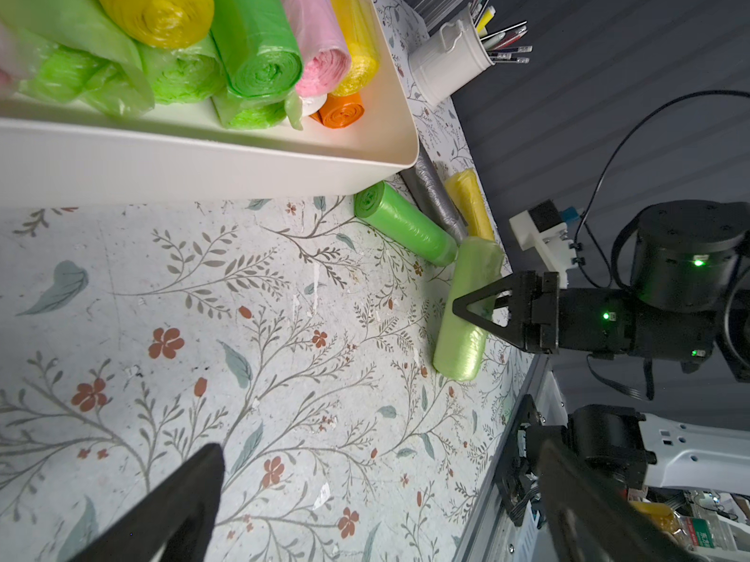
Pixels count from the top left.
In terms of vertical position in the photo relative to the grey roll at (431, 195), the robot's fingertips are further down.
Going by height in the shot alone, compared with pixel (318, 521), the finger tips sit higher.
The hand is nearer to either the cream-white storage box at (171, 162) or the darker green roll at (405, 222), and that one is the cream-white storage box.
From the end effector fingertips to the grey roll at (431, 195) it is 35.2 cm.
